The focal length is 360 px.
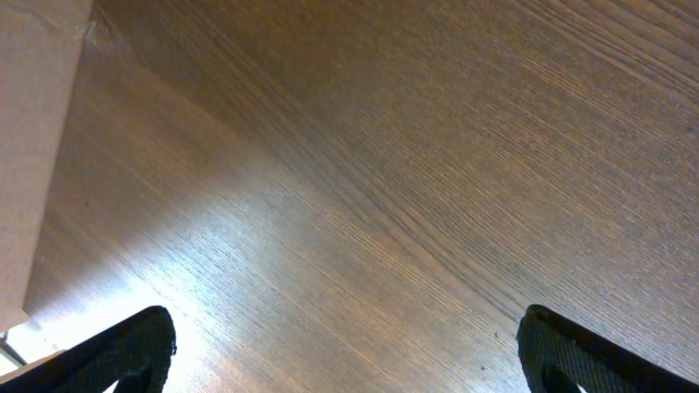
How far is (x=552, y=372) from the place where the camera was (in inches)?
3.22

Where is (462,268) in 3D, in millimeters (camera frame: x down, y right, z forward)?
(50, 80, 253)

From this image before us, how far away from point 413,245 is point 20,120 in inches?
14.83

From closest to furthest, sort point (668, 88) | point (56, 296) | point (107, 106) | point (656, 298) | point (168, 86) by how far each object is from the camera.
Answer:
point (668, 88) < point (656, 298) < point (168, 86) < point (107, 106) < point (56, 296)

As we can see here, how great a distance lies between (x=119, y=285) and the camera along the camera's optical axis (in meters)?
0.38

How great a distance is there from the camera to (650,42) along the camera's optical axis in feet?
0.63

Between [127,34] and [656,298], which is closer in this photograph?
[656,298]

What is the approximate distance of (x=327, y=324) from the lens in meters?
0.30

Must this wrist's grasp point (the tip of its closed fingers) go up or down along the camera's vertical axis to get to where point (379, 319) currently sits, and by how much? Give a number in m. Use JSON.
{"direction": "down", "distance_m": 0.064}

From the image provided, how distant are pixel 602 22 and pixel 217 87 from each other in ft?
0.87

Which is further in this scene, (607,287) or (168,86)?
(168,86)

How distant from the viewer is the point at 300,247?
0.29 m

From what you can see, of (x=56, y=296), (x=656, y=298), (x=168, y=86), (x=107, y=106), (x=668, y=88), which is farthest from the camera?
(x=56, y=296)

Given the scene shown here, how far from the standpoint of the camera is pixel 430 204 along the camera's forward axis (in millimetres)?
250

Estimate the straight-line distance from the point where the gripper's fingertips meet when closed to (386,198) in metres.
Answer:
0.17

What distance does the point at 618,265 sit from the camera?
0.724 feet

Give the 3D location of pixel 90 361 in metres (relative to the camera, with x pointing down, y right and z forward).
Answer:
(0.031, -0.049, 0.066)

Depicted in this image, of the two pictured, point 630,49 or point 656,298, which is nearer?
point 630,49

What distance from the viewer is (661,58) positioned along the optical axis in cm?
19.2

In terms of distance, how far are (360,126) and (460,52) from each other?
0.08 m

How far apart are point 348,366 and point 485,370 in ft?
0.37

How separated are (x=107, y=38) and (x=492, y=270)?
1.231ft

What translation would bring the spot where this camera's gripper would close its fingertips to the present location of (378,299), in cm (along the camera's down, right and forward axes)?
(4.7, 2.3, 18.6)

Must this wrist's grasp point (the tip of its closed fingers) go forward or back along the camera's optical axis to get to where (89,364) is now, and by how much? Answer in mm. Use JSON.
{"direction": "back", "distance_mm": 30}

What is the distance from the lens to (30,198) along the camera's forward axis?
1.245 feet

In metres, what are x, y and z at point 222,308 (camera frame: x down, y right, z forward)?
(0.106, -0.124, 0.339)

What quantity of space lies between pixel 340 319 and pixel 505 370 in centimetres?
13.1
